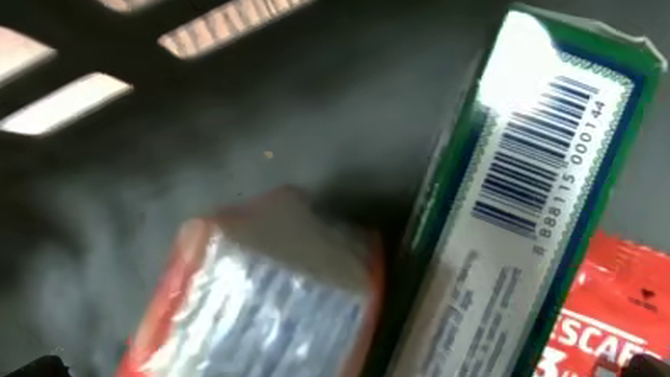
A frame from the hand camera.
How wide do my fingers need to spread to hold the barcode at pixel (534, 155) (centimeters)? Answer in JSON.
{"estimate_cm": 1.0}
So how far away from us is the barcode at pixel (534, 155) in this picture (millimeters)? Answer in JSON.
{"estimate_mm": 78}
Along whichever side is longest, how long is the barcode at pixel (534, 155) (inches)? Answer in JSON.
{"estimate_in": 0.9}
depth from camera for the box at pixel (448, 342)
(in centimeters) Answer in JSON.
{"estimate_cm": 8.1}
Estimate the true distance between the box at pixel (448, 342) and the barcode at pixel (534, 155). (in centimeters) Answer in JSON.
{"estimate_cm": 3.0}
